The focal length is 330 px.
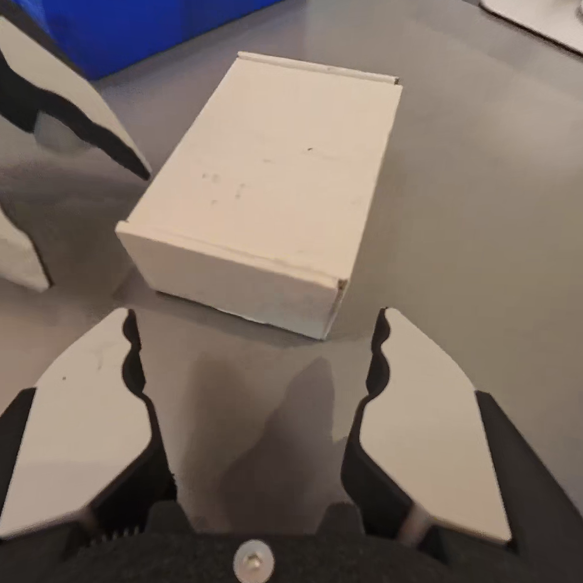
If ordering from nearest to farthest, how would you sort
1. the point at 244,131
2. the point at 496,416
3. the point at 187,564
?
the point at 187,564, the point at 496,416, the point at 244,131

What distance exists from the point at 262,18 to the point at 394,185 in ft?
0.853

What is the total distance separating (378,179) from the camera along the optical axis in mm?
257

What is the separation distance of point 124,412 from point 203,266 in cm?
9.1

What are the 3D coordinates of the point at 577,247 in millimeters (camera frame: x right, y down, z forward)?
(174, -24, 231)

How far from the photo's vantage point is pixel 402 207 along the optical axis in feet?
0.798

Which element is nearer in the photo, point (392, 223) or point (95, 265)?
point (95, 265)

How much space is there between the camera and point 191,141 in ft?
0.605

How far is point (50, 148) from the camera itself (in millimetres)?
216

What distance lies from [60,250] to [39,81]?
90 millimetres

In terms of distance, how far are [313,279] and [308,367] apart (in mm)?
58

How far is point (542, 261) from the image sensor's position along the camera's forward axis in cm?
22.4

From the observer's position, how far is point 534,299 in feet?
0.684

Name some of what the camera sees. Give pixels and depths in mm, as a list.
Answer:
- pale mat (558, 22): 377 mm
- grey table (485, 277): 215 mm

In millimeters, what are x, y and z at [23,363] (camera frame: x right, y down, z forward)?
(-147, 39, 165)

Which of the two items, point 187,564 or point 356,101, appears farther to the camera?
point 356,101

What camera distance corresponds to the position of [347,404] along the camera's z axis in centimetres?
16.7

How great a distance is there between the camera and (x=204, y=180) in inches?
6.66
